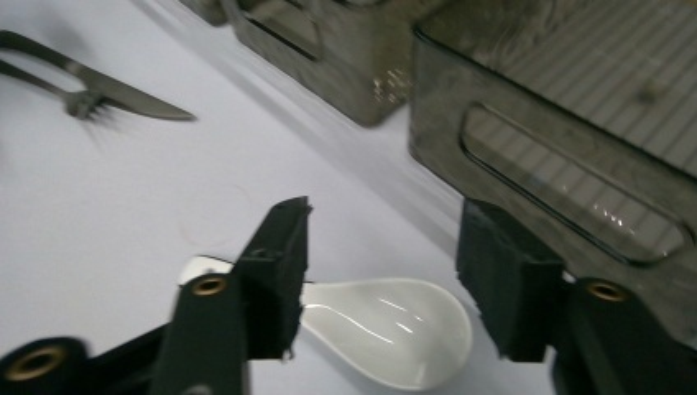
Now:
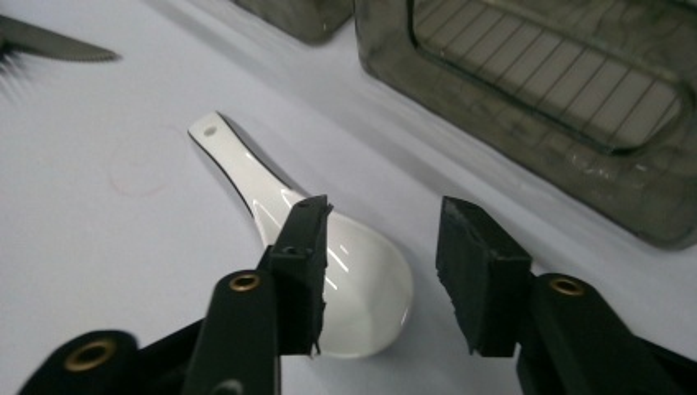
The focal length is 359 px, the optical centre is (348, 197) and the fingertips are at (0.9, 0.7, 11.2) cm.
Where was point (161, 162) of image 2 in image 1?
[229, 218]
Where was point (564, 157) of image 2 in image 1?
[583, 254]
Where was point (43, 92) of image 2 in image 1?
[127, 143]
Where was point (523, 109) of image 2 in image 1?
[545, 209]
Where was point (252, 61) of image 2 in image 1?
[312, 135]
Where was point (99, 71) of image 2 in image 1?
[178, 130]
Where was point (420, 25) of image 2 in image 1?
[473, 129]
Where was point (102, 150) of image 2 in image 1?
[176, 201]
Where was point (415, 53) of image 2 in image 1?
[457, 149]
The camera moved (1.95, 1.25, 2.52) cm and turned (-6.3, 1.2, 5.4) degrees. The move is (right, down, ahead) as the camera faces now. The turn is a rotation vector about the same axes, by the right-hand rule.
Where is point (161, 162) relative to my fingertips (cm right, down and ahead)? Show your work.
Same point in image 1: (229, 218)
Lens distortion: small
Without the rotation = (229, 218) rotated by (6.3, -1.2, -5.4) degrees = (222, 190)
Parallax in x = 222 - 161 = 61 px
Pixels from centre = 222 - 348 = -126 px
Depth = (focal length · move right - pixels from centre · move ahead) / parallax = (359 · 1.95 - (-126) · 2.52) / 61 = (700.05 - (-317.52)) / 61 = 1017.57 / 61 = 16.7 cm
Right of the camera = (x - centre x) · depth / focal length = (161 - 348) · 16.7 / 359 = -8.7 cm
Down from the camera = (y - centre y) · depth / focal length = (162 - 197) · 16.7 / 359 = -1.6 cm
From the fingertips = (right, down, depth) - fingertips = (-8.7, -1.6, 16.7) - (0.9, 0.7, 11.2) = (-9.6, -2.3, 5.5) cm
Is that point where the fingertips would close? no
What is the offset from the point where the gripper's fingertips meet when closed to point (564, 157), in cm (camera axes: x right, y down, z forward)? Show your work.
Same point in image 1: (583, 254)
Lens distortion: small
Without the rotation = (583, 254) rotated by (6.3, -1.2, -5.4) degrees = (573, 192)
Parallax in y = 192 - 157 = 35 px
Pixels from centre = 192 - 197 = -5 px
Depth = (focal length · move down - pixels from centre · move ahead) / parallax = (359 · 1.25 - (-5) · 2.52) / 35 = (448.75 - (-12.6)) / 35 = 461.35 / 35 = 13.2 cm
Right of the camera = (x - centre x) · depth / focal length = (564 - 348) · 13.2 / 359 = 7.9 cm
Down from the camera = (y - centre y) · depth / focal length = (157 - 197) · 13.2 / 359 = -1.5 cm
From the fingertips = (right, down, depth) - fingertips = (7.9, -1.5, 13.2) - (0.9, 0.7, 11.2) = (7.0, -2.2, 2.0) cm
Is that point where the fingertips would close? no
